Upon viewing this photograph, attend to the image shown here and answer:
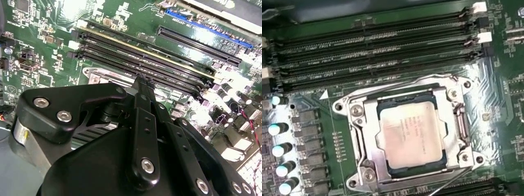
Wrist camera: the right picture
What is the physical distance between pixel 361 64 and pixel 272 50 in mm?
60

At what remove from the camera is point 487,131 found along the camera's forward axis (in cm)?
19.2

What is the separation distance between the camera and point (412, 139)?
18.0 cm

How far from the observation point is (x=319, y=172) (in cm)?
17.8

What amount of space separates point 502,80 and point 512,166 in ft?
0.215

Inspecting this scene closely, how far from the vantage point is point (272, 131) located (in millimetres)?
176

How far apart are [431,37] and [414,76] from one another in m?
0.031

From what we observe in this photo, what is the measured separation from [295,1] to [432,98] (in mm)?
108

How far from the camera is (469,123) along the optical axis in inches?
7.51

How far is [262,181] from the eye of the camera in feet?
0.599

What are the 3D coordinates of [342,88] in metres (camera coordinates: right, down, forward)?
(-0.036, -0.007, 0.187)

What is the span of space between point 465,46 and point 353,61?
0.080m

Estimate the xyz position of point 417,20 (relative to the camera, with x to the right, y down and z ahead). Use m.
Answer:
(0.017, -0.056, 0.189)

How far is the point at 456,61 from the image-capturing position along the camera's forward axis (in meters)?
0.190

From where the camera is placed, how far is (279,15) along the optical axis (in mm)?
175

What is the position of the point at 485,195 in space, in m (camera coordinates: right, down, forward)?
(0.068, 0.071, 0.187)

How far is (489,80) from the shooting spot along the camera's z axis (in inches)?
7.59

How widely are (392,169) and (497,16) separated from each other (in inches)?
5.39
